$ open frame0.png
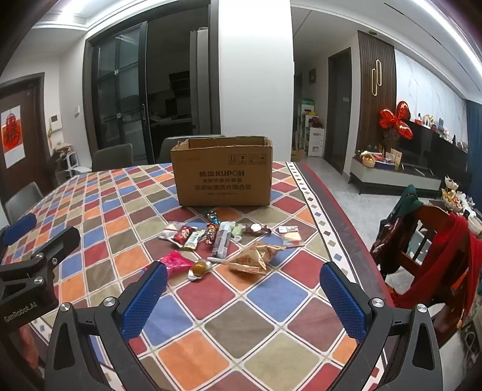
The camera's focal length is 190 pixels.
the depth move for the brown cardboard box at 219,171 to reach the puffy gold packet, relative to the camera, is closer
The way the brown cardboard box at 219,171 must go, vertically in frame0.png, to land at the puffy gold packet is down.
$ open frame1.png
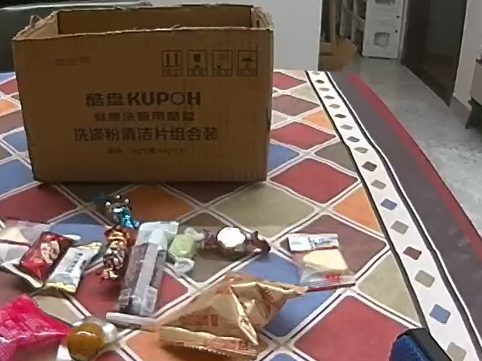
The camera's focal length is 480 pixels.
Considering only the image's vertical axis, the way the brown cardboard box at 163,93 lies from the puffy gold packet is up.
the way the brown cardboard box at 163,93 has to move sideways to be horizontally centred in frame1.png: right.
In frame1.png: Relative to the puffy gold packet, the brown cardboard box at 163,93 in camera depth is farther.
